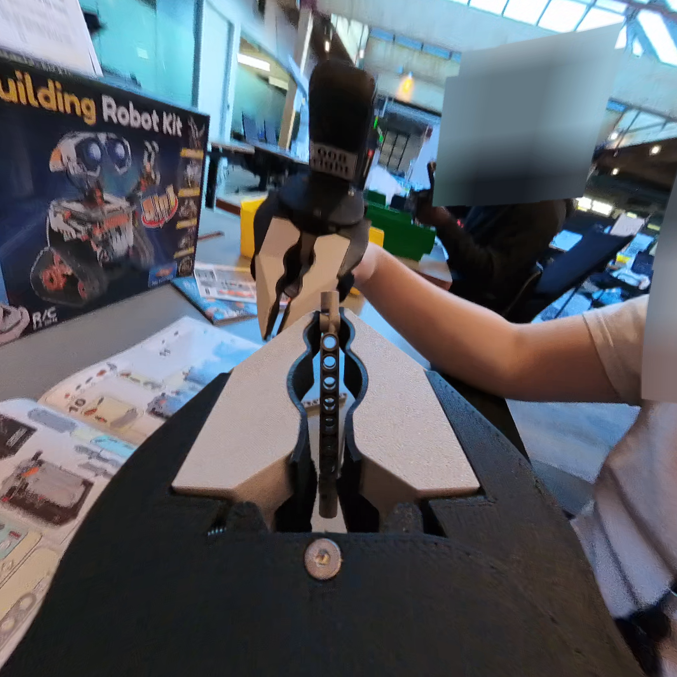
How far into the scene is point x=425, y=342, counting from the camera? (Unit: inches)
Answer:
about 15.4 inches
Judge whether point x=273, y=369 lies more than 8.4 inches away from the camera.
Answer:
no
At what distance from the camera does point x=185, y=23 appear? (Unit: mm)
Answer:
about 4764 millimetres
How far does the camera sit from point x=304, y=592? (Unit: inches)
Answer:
about 1.8 inches
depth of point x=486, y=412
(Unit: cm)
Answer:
about 38.1 centimetres
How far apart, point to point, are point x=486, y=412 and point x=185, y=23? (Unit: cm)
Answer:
about 702.1 centimetres
